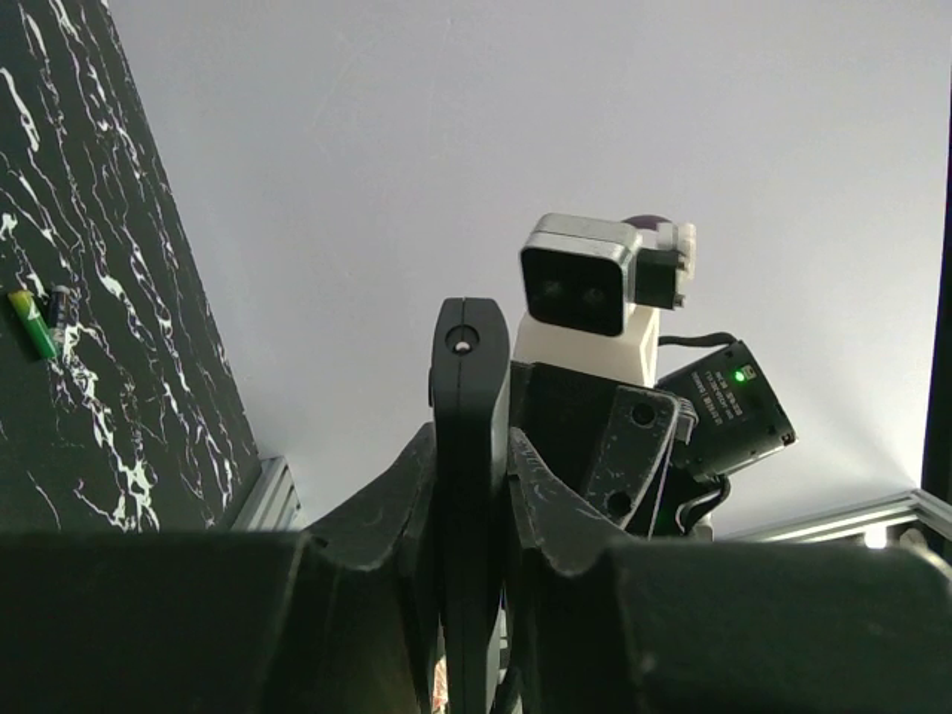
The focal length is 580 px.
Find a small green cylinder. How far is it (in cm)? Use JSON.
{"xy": [27, 311], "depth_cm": 34.2}
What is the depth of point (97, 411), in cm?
40.1
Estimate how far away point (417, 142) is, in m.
0.685
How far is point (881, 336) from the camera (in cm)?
81.2
